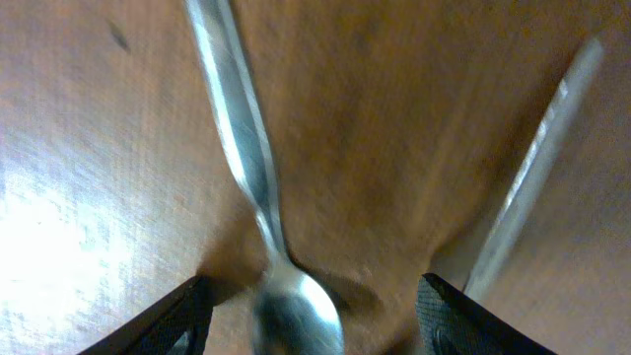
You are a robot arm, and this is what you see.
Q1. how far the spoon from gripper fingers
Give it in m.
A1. 0.019 metres

